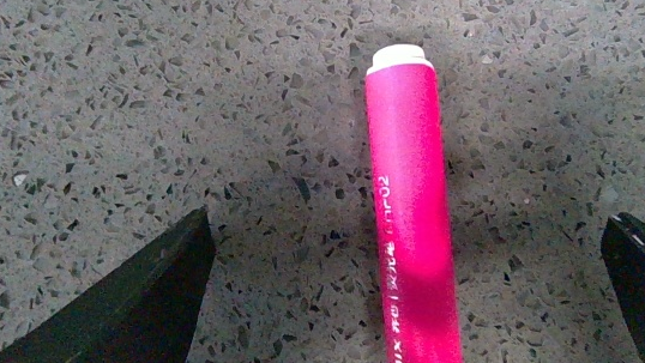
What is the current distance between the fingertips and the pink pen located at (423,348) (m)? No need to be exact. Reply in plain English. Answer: Straight-line range from the fingertips to the pink pen: 0.02 m.
